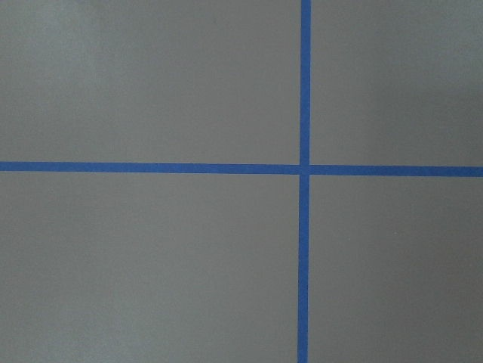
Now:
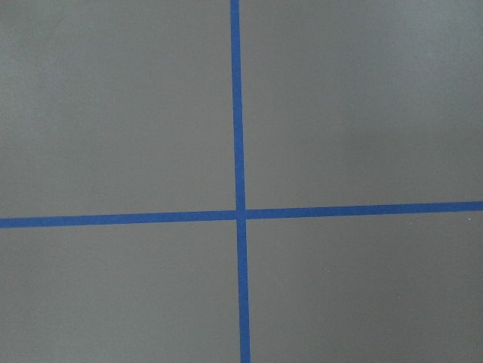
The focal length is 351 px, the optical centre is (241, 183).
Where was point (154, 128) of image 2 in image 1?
[217, 77]
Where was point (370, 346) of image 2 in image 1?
[433, 312]
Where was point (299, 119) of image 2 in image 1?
[372, 71]
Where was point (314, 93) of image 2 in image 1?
[389, 42]
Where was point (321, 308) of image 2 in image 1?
[384, 270]
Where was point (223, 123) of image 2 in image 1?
[289, 73]
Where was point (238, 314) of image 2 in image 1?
[297, 271]
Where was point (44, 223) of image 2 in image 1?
[105, 169]
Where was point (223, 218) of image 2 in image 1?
[285, 173]
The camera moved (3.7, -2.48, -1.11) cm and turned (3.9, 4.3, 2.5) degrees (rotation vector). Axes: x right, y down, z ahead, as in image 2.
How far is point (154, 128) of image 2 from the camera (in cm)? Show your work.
In image 1: (217, 77)
Lens distortion: small
With the camera's turn undone = (217, 77) rotated by (-3.9, -4.3, -2.5) degrees = (187, 104)
Disparity in x = 187 - 154 = 33 px
Pixels from centre = 187 - 241 = -54 px
Depth = (focal length × move right - pixels from centre × move ahead) / disparity = (351 × 3.7 - (-54) × (-1.11)) / 33 = (1298.7 - 59.94) / 33 = 1238.76 / 33 = 37.5 cm
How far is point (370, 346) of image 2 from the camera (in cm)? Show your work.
In image 1: (433, 312)
Lens distortion: small
With the camera's turn undone = (433, 312) rotated by (-3.9, -4.3, -2.5) degrees = (410, 326)
Disparity in x = 410 - 370 = 40 px
Pixels from centre = 410 - 241 = 169 px
Depth = (focal length × move right - pixels from centre × move ahead) / disparity = (351 × 3.7 - 169 × (-1.11)) / 40 = (1298.7 - (-187.59)) / 40 = 1486.29 / 40 = 37.2 cm
